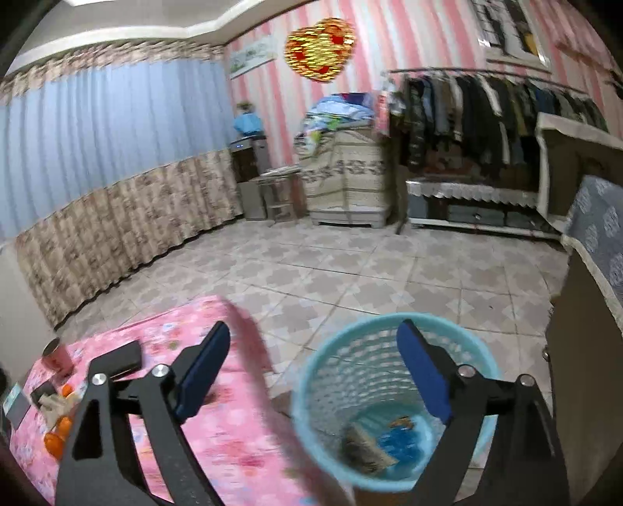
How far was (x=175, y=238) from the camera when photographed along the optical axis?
2.393 m

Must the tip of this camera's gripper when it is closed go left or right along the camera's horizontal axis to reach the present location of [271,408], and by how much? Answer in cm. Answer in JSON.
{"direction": "left", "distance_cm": 5.6}

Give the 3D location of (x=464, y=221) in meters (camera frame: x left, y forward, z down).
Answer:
(-1.204, 1.617, -0.267)

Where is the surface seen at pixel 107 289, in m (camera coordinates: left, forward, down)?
(2.085, 1.751, 0.343)

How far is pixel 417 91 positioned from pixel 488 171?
30.11 inches

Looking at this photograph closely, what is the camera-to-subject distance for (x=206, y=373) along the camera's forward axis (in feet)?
0.284

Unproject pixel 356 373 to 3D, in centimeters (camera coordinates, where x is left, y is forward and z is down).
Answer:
(-6.8, 34.0, 18.6)

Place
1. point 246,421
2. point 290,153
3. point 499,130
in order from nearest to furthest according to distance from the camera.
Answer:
point 246,421 → point 499,130 → point 290,153

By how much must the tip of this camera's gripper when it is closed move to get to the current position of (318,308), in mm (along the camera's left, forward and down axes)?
(-27, 1040, 225)

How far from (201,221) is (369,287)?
222.4cm

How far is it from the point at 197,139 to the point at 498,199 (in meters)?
3.092

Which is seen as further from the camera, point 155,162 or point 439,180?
point 155,162

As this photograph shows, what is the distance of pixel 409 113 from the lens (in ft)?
4.603

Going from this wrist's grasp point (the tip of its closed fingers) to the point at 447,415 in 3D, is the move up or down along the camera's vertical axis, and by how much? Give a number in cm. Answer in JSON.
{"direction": "down", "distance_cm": 1.7}

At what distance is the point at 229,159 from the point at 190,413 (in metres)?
3.161

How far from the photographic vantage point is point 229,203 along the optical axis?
9.522 feet

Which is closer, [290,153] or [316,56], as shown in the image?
[316,56]

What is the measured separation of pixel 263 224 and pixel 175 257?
106.2 centimetres

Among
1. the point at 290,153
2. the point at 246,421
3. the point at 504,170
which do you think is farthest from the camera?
the point at 290,153

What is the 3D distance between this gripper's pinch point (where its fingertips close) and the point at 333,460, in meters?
0.160

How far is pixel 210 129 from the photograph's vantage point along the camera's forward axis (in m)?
2.474

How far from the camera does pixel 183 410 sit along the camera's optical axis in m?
0.061

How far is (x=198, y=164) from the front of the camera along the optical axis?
2443 mm

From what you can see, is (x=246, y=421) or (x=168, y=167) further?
(x=168, y=167)

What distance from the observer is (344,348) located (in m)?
0.314

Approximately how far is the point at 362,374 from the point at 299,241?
170.1cm

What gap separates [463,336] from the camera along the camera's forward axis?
0.260m
